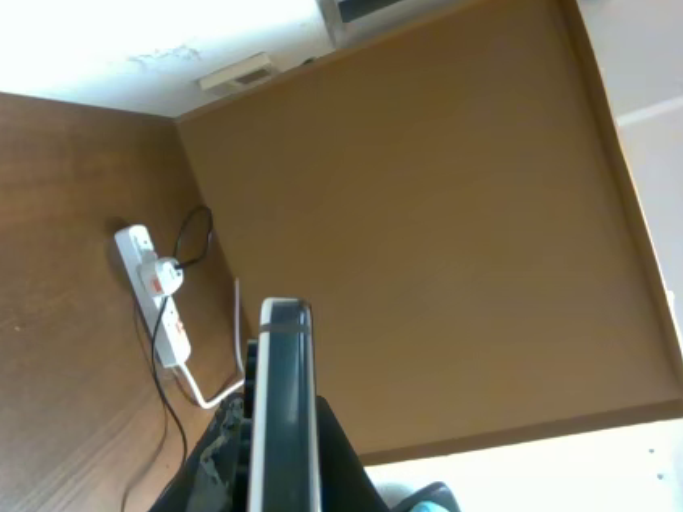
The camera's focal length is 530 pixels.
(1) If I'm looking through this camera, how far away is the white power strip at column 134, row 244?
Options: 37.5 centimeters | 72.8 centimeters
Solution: 72.8 centimeters
